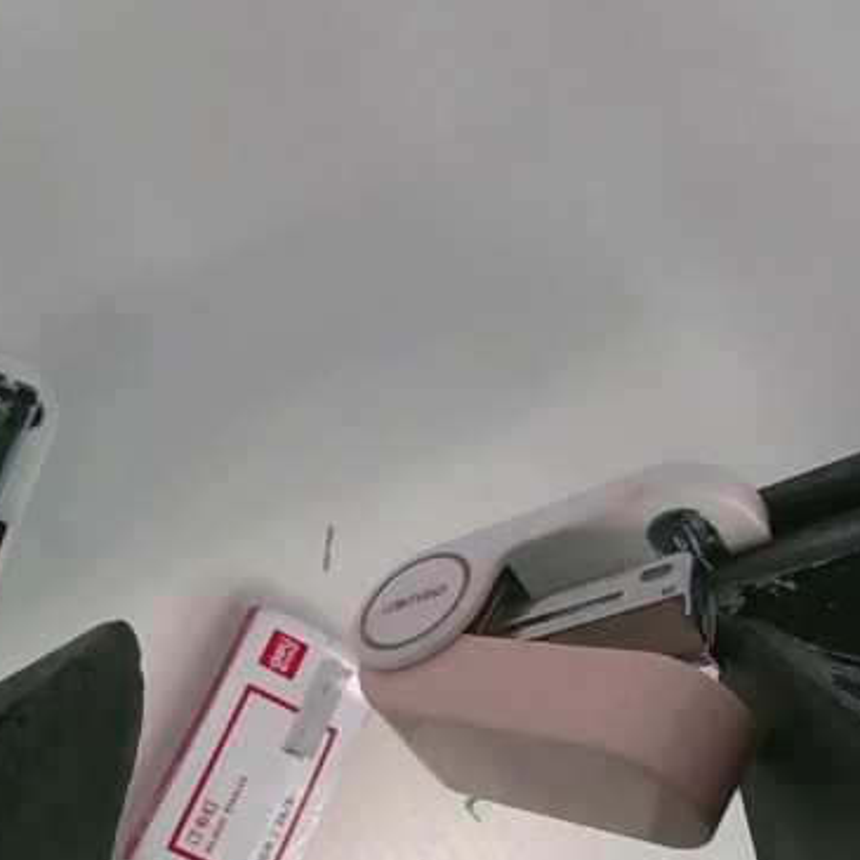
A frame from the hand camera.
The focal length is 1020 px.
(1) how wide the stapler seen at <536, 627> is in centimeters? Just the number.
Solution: 5.6
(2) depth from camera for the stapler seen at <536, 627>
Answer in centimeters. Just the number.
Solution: 14.9
